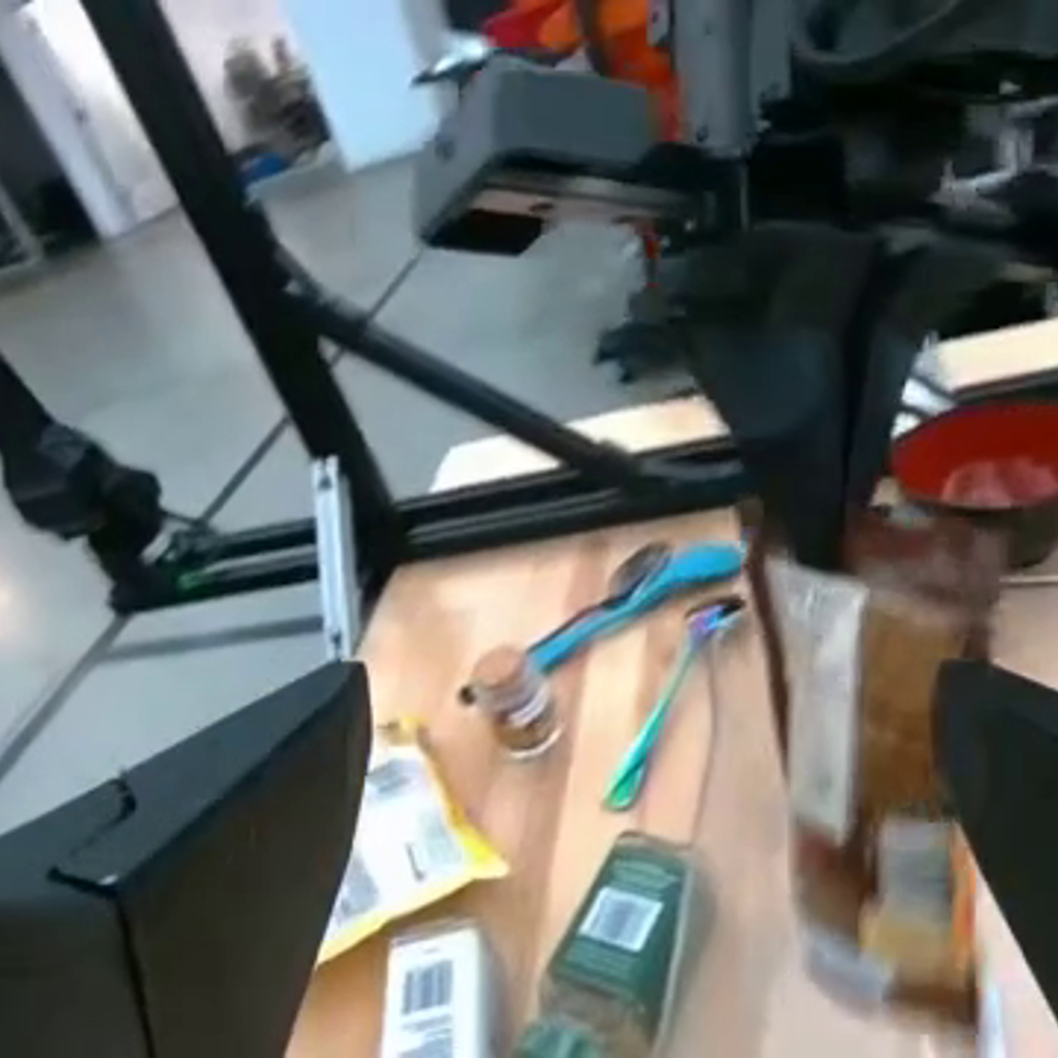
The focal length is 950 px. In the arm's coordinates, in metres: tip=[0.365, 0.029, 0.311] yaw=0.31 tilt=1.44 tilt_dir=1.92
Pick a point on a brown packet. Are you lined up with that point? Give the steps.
Brown packet: pixel (862, 627)
Going straight down, the gripper lands: below the image
Error right in the image ≈ 0.038 m
Error up in the image ≈ 0.082 m
Image right, in the arm's axes = (cos(yaw), sin(yaw)) = (cos(0.31), sin(0.31)) = (0.952, 0.305)
Image up, in the arm's axes = (-sin(yaw), cos(yaw)) = (-0.305, 0.952)
Move = error right × image right + error up × image up = 0.038 × (0.952, 0.305) + 0.082 × (-0.305, 0.952) = (0.011, 0.090) m
New position = tip + move = (0.365, 0.029) + (0.011, 0.090) = (0.376, 0.119) m
Distance to move = √(0.011² + 0.090²) = 0.091 m
Lined up (within 0.02 m)? 0.091 ≥ 0.02, so no
